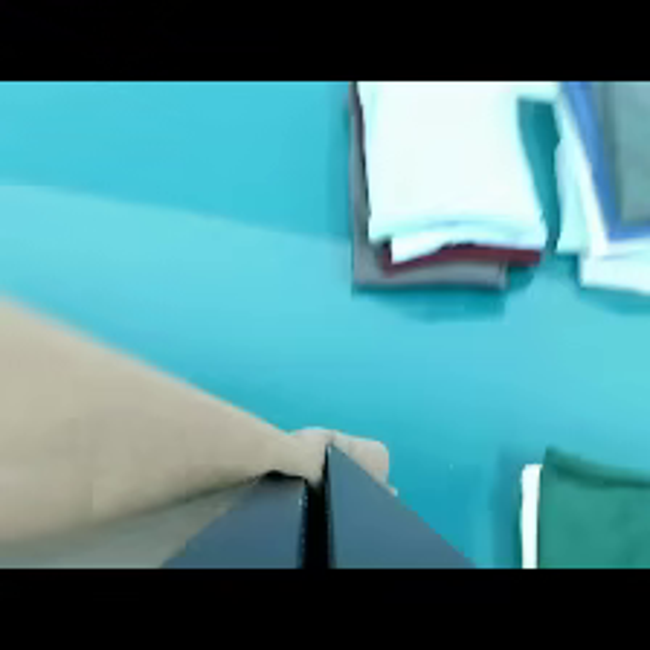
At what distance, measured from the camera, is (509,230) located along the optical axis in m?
0.706

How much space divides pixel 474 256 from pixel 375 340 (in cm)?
14.3

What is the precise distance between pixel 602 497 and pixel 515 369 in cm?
14.9

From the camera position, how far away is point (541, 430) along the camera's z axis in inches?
25.65

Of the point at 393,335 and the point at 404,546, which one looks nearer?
the point at 404,546

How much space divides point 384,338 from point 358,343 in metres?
0.029

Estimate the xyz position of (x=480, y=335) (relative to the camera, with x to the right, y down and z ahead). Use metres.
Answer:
(0.210, -0.028, 0.704)

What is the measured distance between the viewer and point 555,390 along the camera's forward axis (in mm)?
673

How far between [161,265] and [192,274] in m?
0.037

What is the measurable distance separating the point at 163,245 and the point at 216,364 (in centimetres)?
15.9

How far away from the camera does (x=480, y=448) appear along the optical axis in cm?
63.7

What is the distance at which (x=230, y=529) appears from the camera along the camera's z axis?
119 mm

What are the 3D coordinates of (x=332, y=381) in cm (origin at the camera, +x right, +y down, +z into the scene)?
(5.1, 2.1, 67.8)

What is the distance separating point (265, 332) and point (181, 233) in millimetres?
158

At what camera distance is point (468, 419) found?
653 millimetres

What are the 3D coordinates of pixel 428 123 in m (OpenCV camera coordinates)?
(0.164, -0.268, 0.750)

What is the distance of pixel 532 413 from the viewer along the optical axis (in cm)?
66.0

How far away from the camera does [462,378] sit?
67.7cm

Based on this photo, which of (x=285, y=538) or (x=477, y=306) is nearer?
(x=285, y=538)

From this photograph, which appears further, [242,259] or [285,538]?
[242,259]

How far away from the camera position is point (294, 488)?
0.454ft
